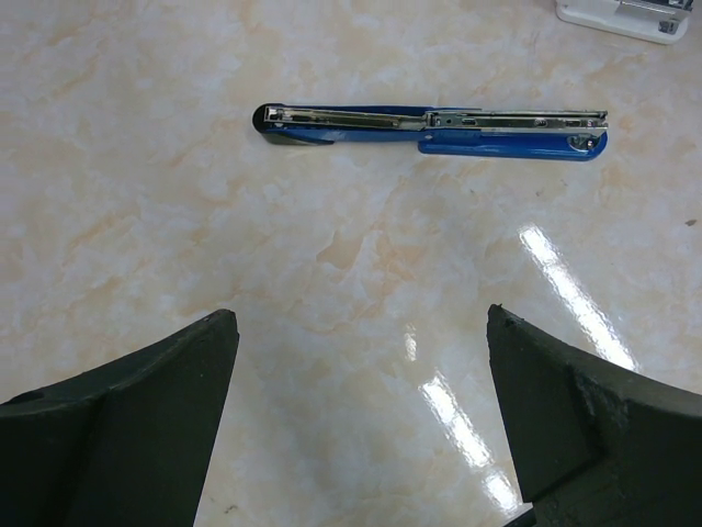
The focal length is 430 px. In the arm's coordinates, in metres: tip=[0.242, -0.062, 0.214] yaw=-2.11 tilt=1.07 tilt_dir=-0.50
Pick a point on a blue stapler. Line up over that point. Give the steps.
Blue stapler: pixel (566, 136)
Going straight down, the gripper lands at: (382, 338)
Gap right in the picture ≈ 0.152 m
Gap up in the picture ≈ 0.159 m
Picture right, in the arm's axes = (cos(yaw), sin(yaw)) = (cos(-2.11), sin(-2.11)) = (-0.513, -0.858)
Picture up, in the arm's axes = (-sin(yaw), cos(yaw)) = (0.858, -0.513)
Move = gap right × picture right + gap up × picture up = 0.152 × (-0.513, -0.858) + 0.159 × (0.858, -0.513) = (0.058, -0.212) m
Target = tip + move = (0.242, -0.062) + (0.058, -0.212) = (0.300, -0.274) m
Length of the move = √(0.058² + (-0.212)²) = 0.220 m
Lined up already (within 0.02 m)? 0.220 ≥ 0.02, so no
